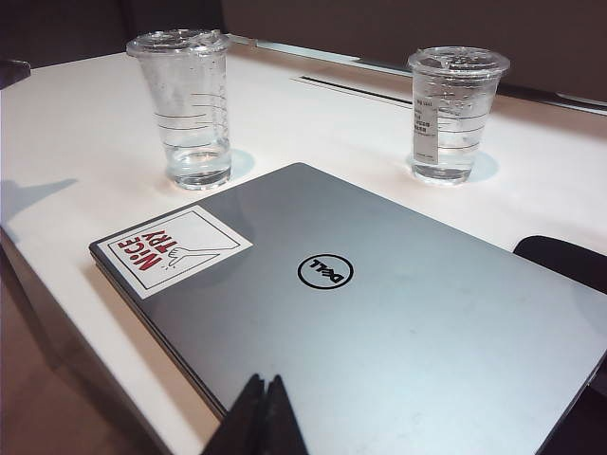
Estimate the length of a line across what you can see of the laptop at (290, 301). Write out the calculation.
Actual size: about 32.5 cm
Endpoints: (124, 230), (560, 418)
Apparent size = sqrt((560 - 124)^2 + (418 - 230)^2) = 475 px
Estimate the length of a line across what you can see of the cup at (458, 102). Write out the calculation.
Actual size: about 13.4 cm
Endpoints: (458, 46), (458, 182)
Apparent size = 182 - 46 = 136 px
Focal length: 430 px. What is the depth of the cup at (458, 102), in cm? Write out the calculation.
Distance = focal length * actual size / apparent size = 430 * 13.4 / 136 = 42.4 cm
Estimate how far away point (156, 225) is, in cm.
36.4
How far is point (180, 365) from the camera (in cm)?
25.0
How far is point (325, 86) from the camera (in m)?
0.773
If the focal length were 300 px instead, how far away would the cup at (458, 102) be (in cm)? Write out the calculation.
Distance = focal length * actual size / apparent size = 300 * 13.4 / 136 = 29.6 cm
